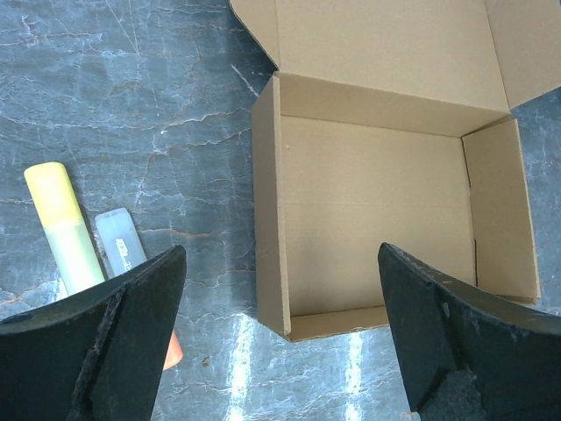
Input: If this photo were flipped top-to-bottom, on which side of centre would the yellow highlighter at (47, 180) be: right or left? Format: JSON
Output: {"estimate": "left"}
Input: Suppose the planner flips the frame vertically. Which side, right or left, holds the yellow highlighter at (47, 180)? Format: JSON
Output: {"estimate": "left"}
